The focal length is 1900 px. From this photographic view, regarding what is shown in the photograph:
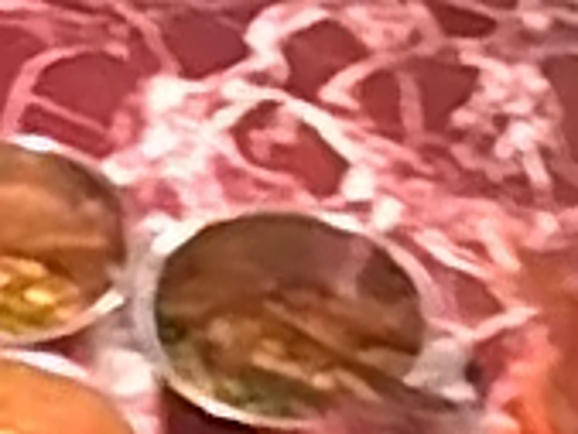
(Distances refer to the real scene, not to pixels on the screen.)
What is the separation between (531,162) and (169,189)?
18.4 cm

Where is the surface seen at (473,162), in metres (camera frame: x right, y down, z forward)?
(0.092, -0.028, 0.956)

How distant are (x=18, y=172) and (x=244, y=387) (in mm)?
134

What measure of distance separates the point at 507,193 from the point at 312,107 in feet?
0.36

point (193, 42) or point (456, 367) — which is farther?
point (193, 42)

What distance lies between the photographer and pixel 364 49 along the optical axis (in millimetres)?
1019

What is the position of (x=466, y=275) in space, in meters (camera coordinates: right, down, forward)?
(0.083, 0.027, 0.900)

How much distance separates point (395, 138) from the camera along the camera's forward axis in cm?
96.3

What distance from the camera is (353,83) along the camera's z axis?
39.11 inches

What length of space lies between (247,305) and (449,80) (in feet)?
0.76

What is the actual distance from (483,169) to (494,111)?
4.6 cm

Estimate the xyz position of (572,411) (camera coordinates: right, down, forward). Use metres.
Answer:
(0.099, 0.068, 0.672)

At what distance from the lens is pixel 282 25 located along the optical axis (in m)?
1.02

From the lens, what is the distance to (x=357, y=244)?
0.77 m

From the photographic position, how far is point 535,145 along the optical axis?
3.180 feet

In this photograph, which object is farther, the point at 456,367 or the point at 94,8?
the point at 94,8

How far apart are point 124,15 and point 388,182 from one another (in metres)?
0.18

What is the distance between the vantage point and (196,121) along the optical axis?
0.96 meters

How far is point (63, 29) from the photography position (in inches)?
39.39

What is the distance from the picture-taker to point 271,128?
958 mm
